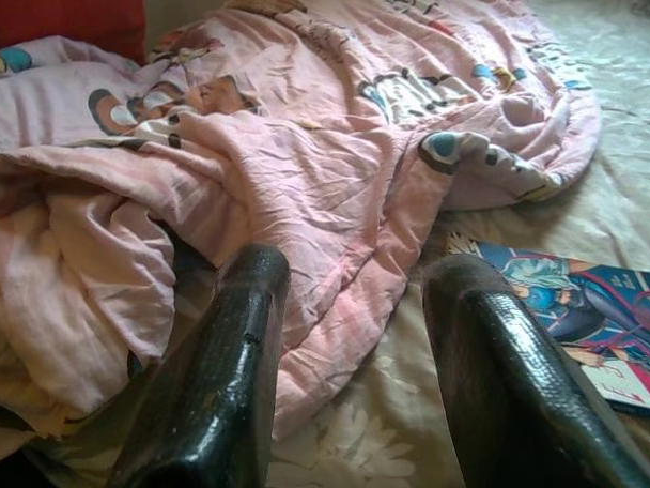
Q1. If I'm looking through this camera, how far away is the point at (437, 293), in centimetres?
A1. 9.0

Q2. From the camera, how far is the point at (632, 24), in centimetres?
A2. 103.3

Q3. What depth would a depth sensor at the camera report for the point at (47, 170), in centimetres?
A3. 27.2

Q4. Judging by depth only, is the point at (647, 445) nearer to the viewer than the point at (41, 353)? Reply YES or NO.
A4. NO.

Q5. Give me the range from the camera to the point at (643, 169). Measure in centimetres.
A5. 57.5

